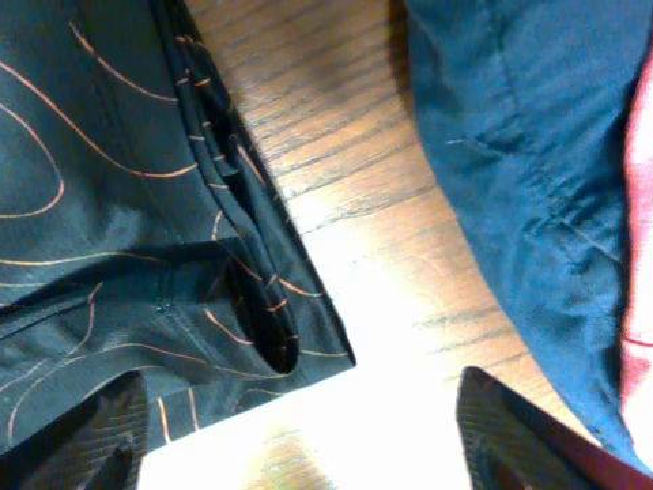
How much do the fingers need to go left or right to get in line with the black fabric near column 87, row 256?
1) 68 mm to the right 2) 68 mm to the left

2) 68 mm to the left

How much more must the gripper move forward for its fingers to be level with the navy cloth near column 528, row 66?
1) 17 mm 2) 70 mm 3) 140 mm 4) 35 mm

4) 35 mm

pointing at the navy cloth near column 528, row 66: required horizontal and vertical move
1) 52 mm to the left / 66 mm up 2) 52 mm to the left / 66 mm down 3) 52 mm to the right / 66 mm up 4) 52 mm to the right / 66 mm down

3) 52 mm to the right / 66 mm up

